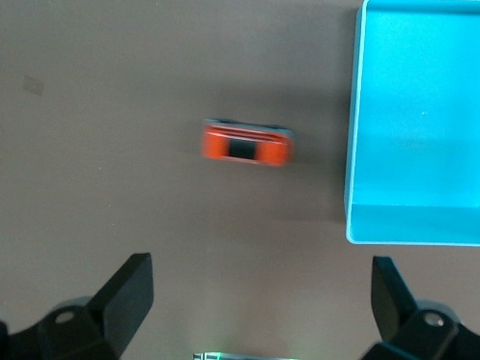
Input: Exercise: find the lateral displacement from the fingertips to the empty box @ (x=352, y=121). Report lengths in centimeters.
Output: right by 9.7cm
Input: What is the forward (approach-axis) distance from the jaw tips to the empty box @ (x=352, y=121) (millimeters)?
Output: 339mm
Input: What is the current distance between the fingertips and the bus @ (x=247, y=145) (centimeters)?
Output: 37.1cm
